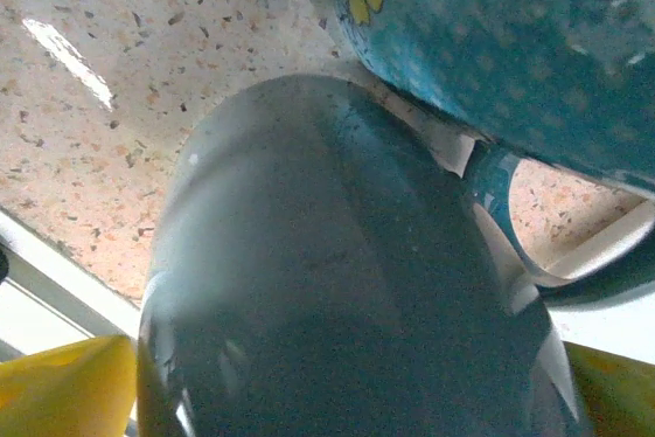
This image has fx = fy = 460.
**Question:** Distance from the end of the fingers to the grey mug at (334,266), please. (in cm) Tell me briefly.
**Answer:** Around 3.5 centimeters, I'd say.

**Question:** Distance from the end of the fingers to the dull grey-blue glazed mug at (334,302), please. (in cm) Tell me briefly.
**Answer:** Around 3.6 centimeters, I'd say.

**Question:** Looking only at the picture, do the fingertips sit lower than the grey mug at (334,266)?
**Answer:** Yes.

